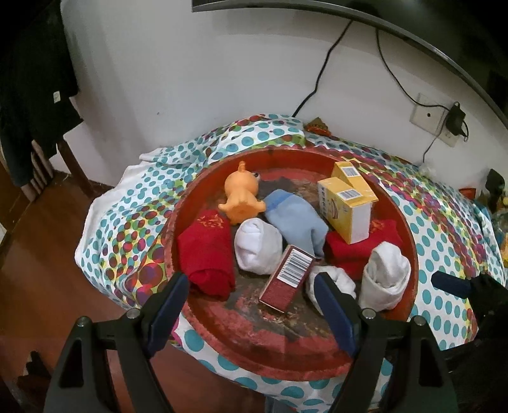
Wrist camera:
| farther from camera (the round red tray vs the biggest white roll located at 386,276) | The round red tray |
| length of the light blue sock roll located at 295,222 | 0.10 m |
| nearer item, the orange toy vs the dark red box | The dark red box |
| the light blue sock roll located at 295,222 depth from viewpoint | 0.21 m |
